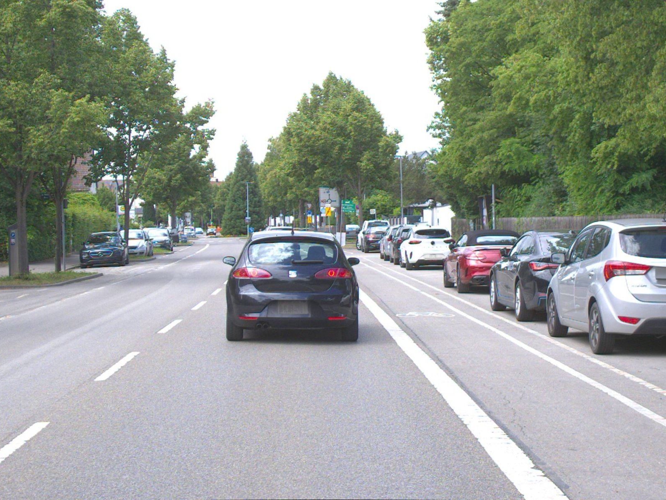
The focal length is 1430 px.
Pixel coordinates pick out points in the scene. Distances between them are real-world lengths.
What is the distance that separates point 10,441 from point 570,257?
34.0 ft

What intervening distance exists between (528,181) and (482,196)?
12.9 m

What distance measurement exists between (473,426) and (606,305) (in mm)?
6358

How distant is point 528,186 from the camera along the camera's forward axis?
186 ft

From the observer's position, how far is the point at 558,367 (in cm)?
1554

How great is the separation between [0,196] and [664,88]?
151ft

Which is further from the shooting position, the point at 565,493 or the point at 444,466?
the point at 444,466

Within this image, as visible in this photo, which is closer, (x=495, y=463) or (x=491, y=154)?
(x=495, y=463)

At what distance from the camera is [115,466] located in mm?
9060

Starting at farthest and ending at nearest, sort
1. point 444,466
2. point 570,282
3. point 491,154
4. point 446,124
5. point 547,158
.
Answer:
point 446,124 > point 491,154 > point 547,158 > point 570,282 > point 444,466

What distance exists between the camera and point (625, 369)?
1534 centimetres

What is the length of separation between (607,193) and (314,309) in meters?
24.0

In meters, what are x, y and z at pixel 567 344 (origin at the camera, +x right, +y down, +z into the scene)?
(3.02, 1.21, 18.37)

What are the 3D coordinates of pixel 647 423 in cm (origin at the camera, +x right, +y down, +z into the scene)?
(245, 134, 1113)

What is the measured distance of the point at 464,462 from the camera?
30.4 feet

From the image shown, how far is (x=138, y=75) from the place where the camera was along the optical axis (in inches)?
1643

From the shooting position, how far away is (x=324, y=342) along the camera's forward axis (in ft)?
60.3

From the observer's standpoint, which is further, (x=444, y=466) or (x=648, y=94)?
(x=648, y=94)

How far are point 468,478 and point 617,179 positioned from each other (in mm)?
31494

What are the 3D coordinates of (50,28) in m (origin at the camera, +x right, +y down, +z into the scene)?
(-8.56, -6.65, 43.10)

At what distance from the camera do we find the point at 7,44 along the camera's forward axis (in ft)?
134

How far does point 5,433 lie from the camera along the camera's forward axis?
1057 cm

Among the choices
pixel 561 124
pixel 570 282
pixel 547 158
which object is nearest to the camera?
pixel 570 282
